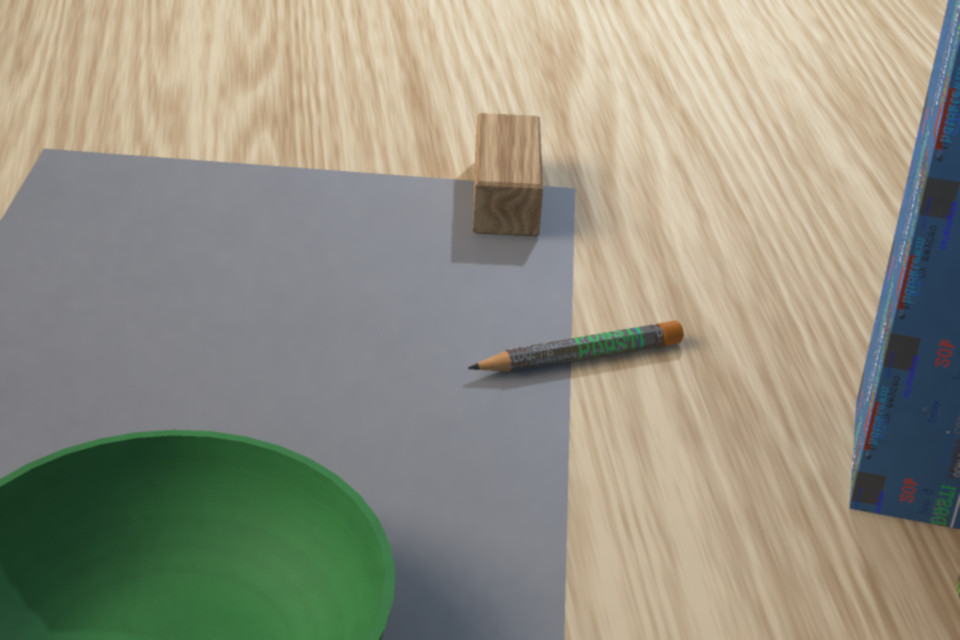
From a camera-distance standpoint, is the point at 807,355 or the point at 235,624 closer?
the point at 235,624

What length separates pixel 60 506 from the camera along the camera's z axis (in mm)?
513

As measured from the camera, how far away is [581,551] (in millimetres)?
543

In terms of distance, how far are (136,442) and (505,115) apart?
0.29m

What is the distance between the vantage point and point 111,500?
52.1 cm

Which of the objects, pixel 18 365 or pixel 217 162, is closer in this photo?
pixel 18 365

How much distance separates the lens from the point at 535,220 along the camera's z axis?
0.70 meters

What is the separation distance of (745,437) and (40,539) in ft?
0.84

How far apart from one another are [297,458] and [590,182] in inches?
11.16

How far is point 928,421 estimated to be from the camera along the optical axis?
541 millimetres

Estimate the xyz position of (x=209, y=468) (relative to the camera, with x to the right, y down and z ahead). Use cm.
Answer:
(-8.8, 4.8, 52.6)

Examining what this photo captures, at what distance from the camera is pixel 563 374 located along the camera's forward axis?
0.63 m

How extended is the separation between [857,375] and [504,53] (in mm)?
313

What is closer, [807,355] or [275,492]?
[275,492]

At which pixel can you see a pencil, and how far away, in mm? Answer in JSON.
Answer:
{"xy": [583, 348], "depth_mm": 629}

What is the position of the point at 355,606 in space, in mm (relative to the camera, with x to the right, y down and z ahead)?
(-38, 87, 489)

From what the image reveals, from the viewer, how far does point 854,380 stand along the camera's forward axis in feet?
2.08

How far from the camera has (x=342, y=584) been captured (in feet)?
1.64
